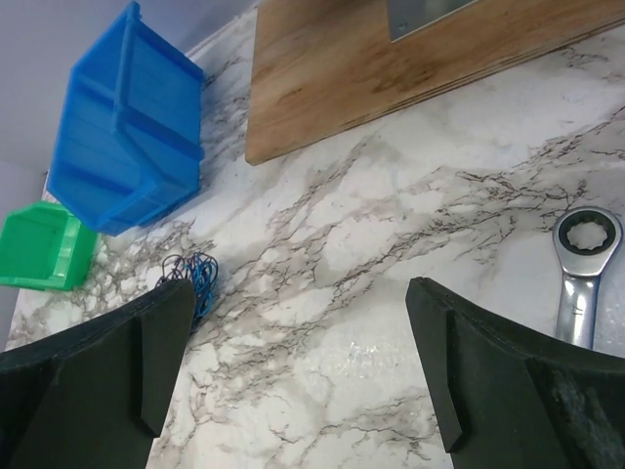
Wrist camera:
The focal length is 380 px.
What's the distance to the spot at pixel <586, 200> from the camera position (centimetres)? A rough figure will do.
22
Looking at this photo, what's the depth of the spot at pixel <139, 191> (centimetres)? A rough figure will do.
43
dist the spot at pixel <262, 139> to the spot at pixel <139, 191> (centimetres)? A rough figure will do.
16
Give me the range from the camera to the spot at pixel <346, 432>. Answer in centimetres. A rough figure will do.
27
Which is the more faraway one, the spot at pixel <233, 118> or the spot at pixel <262, 139>?
spot at pixel <233, 118>
From where the camera stands, is the spot at pixel <283, 103> or the spot at pixel <482, 39> closer?
spot at pixel <482, 39>
The spot at pixel <346, 432> to the spot at pixel <283, 103>, how far (centimetres)? A rough figure will do.
31
How far apart, point to point, are the spot at pixel <233, 118> and the spot at pixel <586, 200> (centimetres)? A rough figure will do.
37
